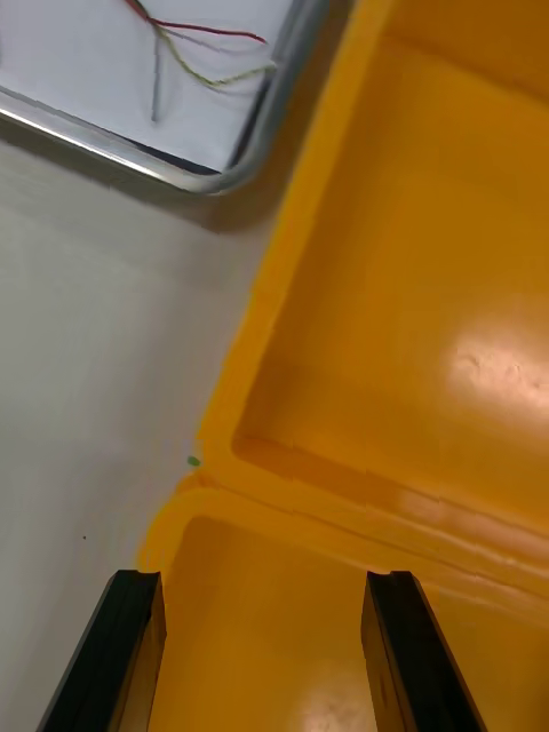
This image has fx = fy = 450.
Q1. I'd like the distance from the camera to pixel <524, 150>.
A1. Close to 11.4 inches.

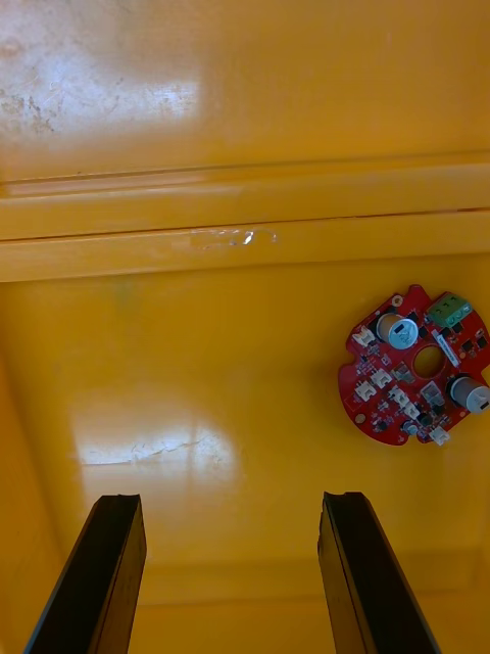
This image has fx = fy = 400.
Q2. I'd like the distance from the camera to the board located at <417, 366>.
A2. Close to 9.0 inches.

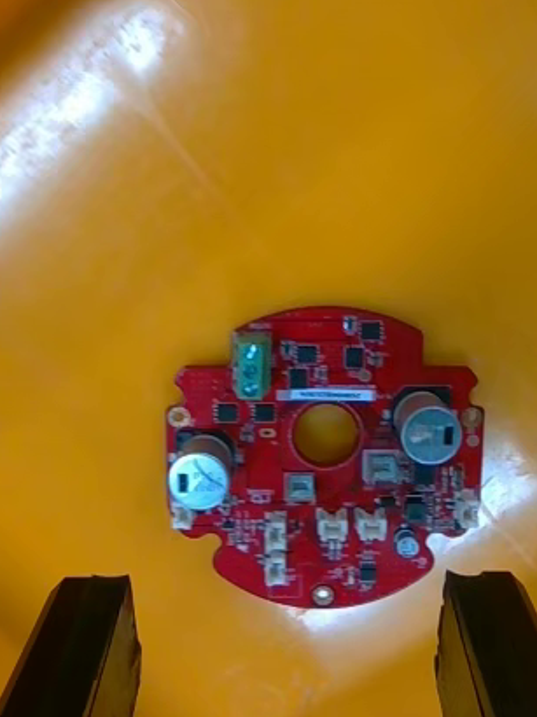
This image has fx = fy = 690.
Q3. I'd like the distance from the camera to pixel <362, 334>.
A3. Close to 7.5 inches.

